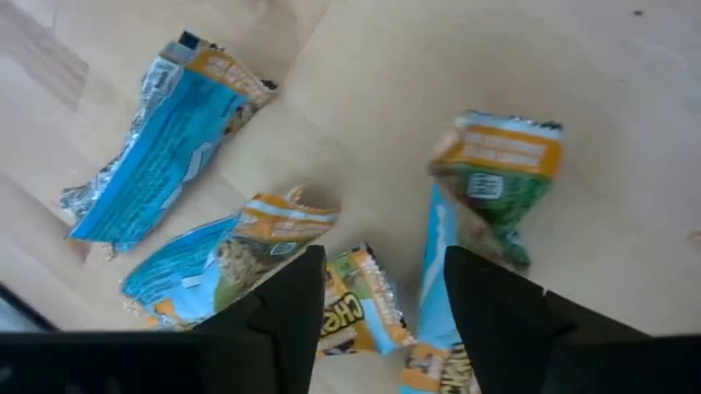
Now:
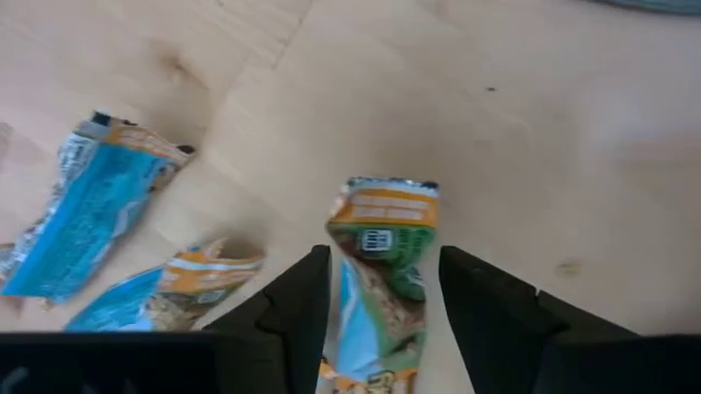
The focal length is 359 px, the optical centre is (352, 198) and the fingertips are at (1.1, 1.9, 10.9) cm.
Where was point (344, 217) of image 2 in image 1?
[453, 156]
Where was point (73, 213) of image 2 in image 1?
[151, 148]
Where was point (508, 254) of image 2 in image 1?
[630, 216]
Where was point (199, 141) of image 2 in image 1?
[281, 80]
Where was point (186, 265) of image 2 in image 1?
[265, 208]
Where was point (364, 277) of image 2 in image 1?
[472, 223]
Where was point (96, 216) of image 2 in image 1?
[172, 154]
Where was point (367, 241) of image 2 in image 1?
[474, 187]
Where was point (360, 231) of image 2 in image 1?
[468, 174]
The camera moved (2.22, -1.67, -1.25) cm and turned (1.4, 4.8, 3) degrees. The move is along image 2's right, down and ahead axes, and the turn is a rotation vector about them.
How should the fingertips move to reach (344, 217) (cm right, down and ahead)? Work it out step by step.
Match in image 1: (453, 156)
Lens distortion: small
Without the rotation = (453, 156) rotated by (-1.4, -4.8, -3) degrees = (419, 161)
Disparity in x = 419 − 344 = 75 px
Pixels from centre = 419 − 352 = 67 px
Depth = (focal length × move right − pixels from centre × move ahead) ÷ disparity = (359 × 2.22 − 67 × (-1.25)) ÷ 75 = (796.98 − (-83.75)) ÷ 75 = 880.73 ÷ 75 = 11.7 cm
Right of the camera = (x − centre x) × depth ÷ focal length = (344 − 352) × 11.7 ÷ 359 = -0.3 cm
Down from the camera = (y − centre y) × depth ÷ focal length = (217 − 198) × 11.7 ÷ 359 = 0.6 cm
From the fingertips = (right, down, depth) − fingertips = (-0.3, 0.6, 11.7) − (1.1, 1.9, 10.9) = (-1.4, -1.3, 0.8) cm
Is that point where the fingertips would close? maybe
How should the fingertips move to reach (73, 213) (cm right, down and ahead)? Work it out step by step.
Match in image 1: (151, 148)
Lens distortion: small
Without the rotation = (151, 148) rotated by (-1.4, -4.8, -3) degrees = (108, 166)
Disparity in y = 166 − 213 = -47 px
Pixels from centre = 166 − 198 = -32 px
Depth = (focal length × move down − pixels from centre × move ahead) ÷ disparity = (359 × (-1.67) − (-32) × (-1.25)) ÷ (-47) = (-599.53 − 40) ÷ (-47) = -639.53 ÷ (-47) = 13.6 cm
Right of the camera = (x − centre x) × depth ÷ focal length = (73 − 352) × 13.6 ÷ 359 = -10.6 cm
Down from the camera = (y − centre y) × depth ÷ focal length = (213 − 198) × 13.6 ÷ 359 = 0.6 cm
From the fingertips = (right, down, depth) − fingertips = (-10.6, 0.6, 13.6) − (1.1, 1.9, 10.9) = (-11.7, -1.3, 2.7) cm
Is that point where the fingertips would close? no
